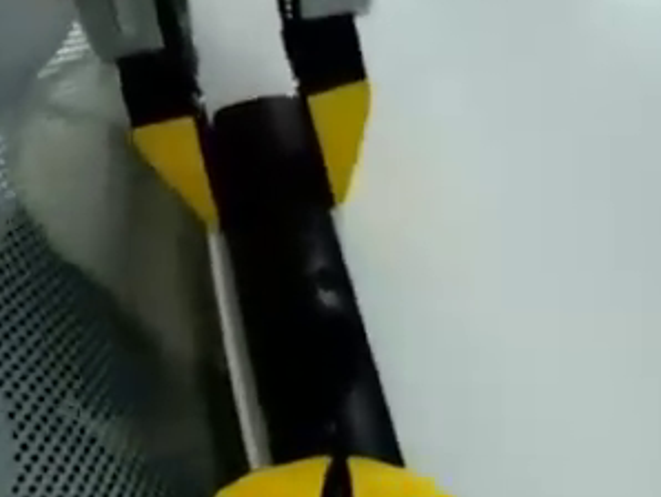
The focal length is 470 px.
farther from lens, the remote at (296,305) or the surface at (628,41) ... The surface at (628,41)
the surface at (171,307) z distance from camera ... 16.2 centimetres
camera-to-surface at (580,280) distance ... 16.7 centimetres
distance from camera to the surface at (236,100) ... 20.6 centimetres
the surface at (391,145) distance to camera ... 19.4 centimetres
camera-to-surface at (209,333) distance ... 15.8 centimetres
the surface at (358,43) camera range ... 12.8 centimetres
